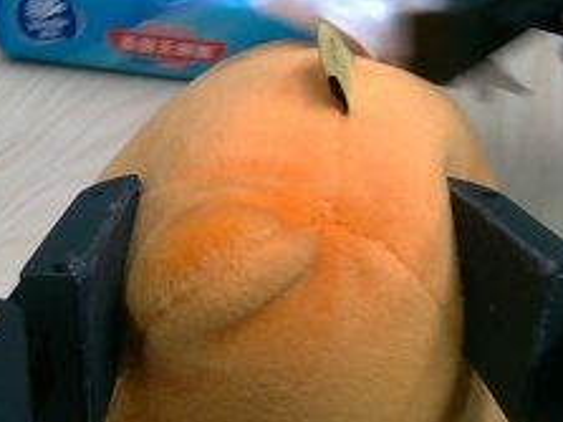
In the real scene, the small tan tag seen at column 334, row 66 and the spot at column 511, row 286 are separated by 43 millimeters, point to point.
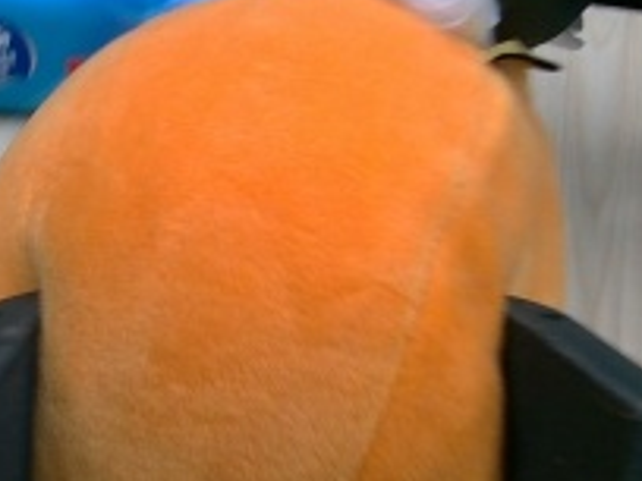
In the real scene, the round plush orange toy seen at column 259, row 325 and the spot at column 297, row 80 are separated by 31 millimeters, point to point.
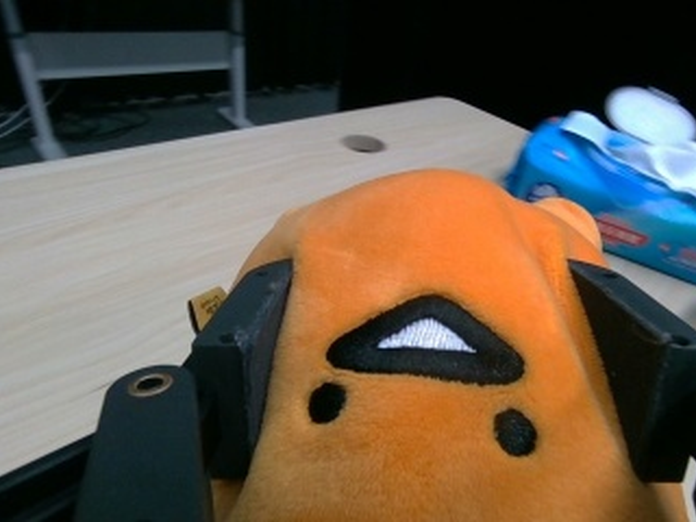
In the real scene, the spot at column 42, row 325 and the orange plush toy seen at column 438, row 283 are separated by 272 millimeters, point to point.
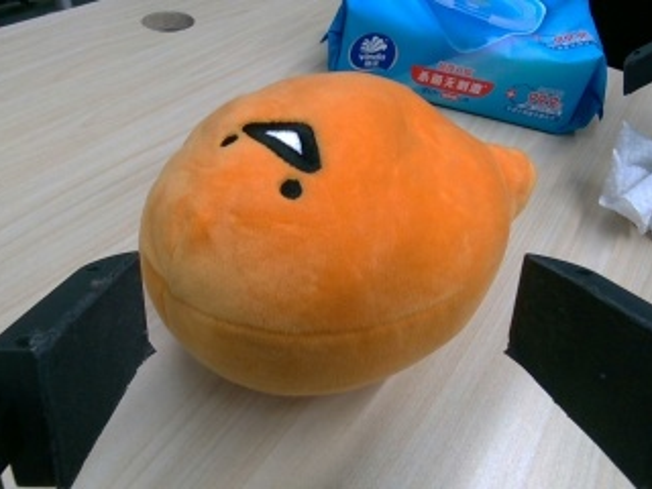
In the real scene, the spot at column 359, row 196 and the plush seen at column 327, row 235 are separated by 15 millimeters, point to point.
